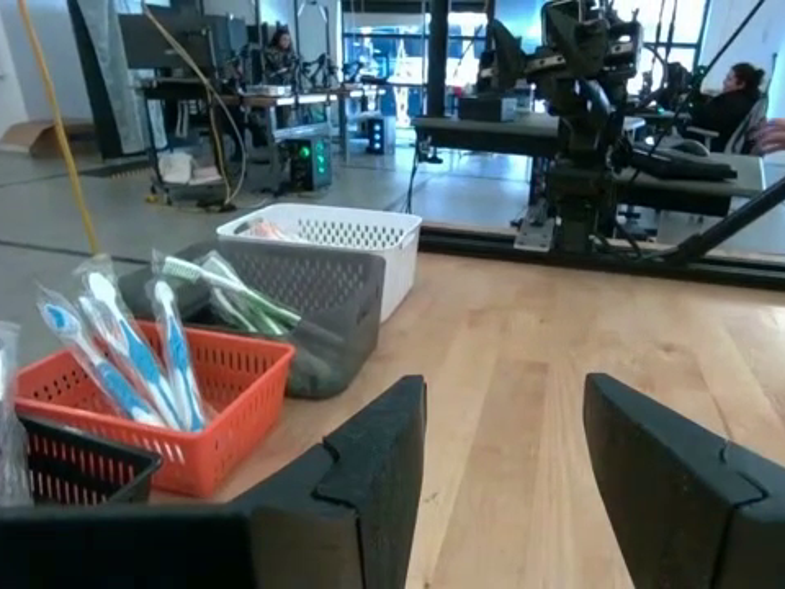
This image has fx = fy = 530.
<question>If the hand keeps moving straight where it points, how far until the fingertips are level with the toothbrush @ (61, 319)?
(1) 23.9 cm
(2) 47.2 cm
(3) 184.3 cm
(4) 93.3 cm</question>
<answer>(1) 23.9 cm</answer>
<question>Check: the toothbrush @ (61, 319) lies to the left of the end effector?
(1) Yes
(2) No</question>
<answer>(1) Yes</answer>
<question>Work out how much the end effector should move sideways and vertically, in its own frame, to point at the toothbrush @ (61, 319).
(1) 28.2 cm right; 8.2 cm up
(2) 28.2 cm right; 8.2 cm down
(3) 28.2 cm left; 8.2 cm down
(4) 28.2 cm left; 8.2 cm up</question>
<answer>(3) 28.2 cm left; 8.2 cm down</answer>
